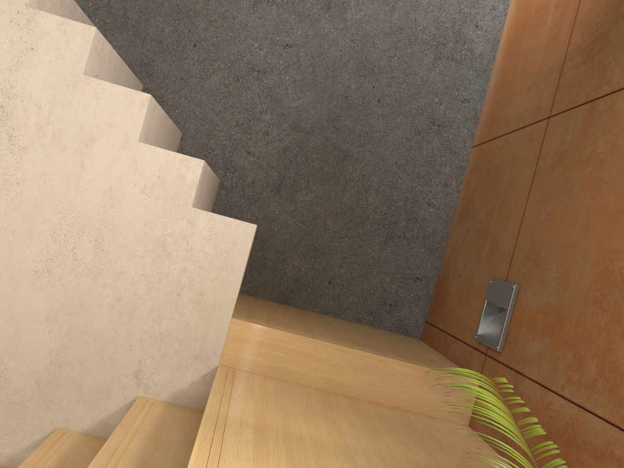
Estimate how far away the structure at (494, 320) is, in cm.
212.2
